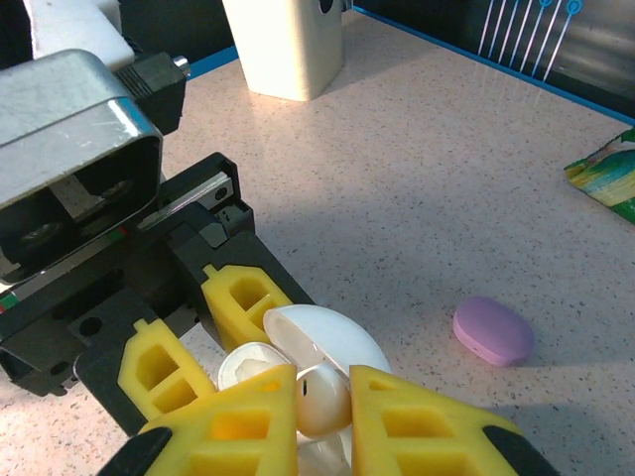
**Find the distance between the closed lilac case at x=493, y=330 and the camera.
A. 290 millimetres
B. 512 millimetres**
A

**What depth would a depth sensor at the camera report for the spot at pixel x=42, y=245?
A. 88 millimetres
B. 58 millimetres**
A

**Based on this photo, what's the distance between the closed lilac case at x=493, y=330 and the spot at pixel x=3, y=234?
A. 624 millimetres
B. 297 millimetres**
B

